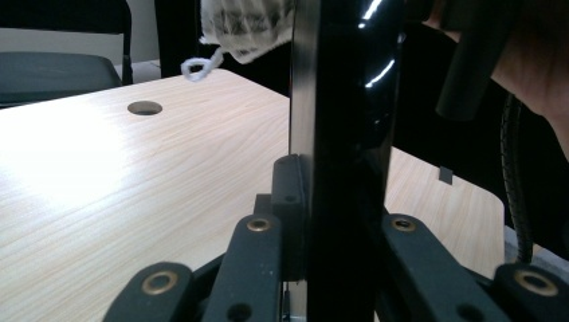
> Which object, the point at 252,87 or the point at 541,98, has more distance to the camera?
the point at 252,87
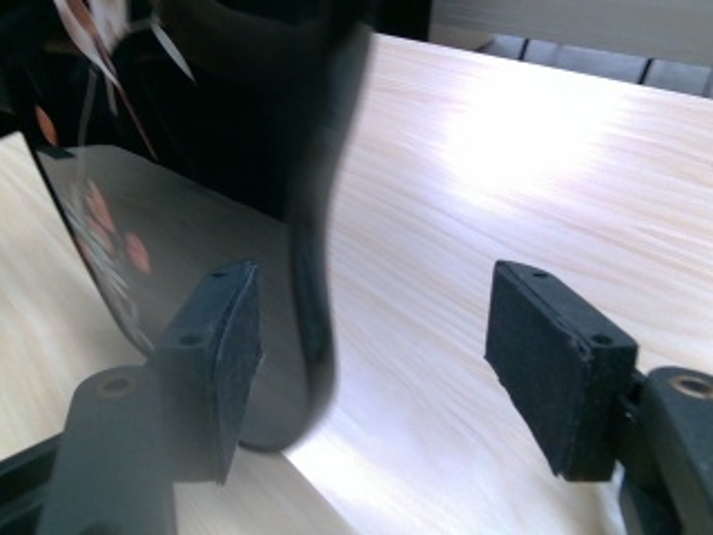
> Which object, the point at 669,228 or the point at 640,54, has more distance to the camera?
the point at 640,54
